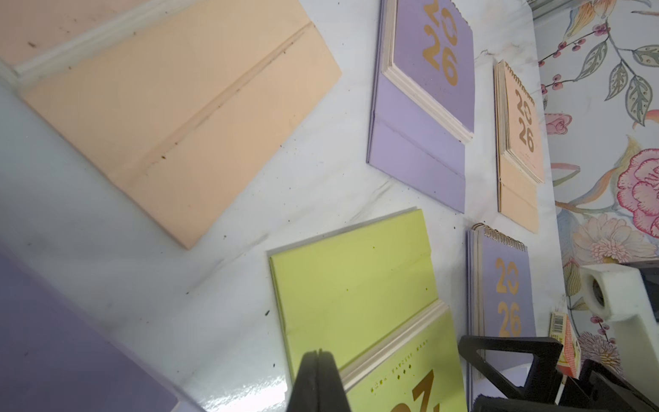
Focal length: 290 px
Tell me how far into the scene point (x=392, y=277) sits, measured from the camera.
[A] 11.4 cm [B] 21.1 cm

[B]

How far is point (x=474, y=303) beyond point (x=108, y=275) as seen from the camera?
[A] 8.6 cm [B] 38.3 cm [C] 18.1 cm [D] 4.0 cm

[C]

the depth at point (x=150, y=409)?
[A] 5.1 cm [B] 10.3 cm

[B]

